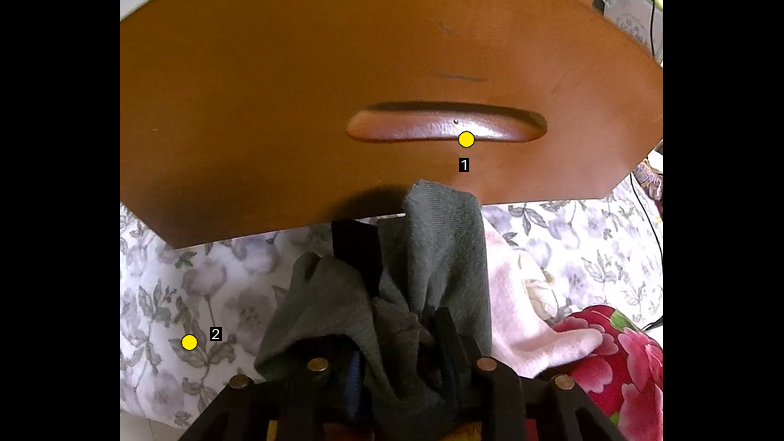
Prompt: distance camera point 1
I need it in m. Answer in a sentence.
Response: Point 1 sits about 0.120 meters away.

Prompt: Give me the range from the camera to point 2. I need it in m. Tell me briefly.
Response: 0.208 meters, roughly.

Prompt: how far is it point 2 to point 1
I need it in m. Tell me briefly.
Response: ~0.329 meters

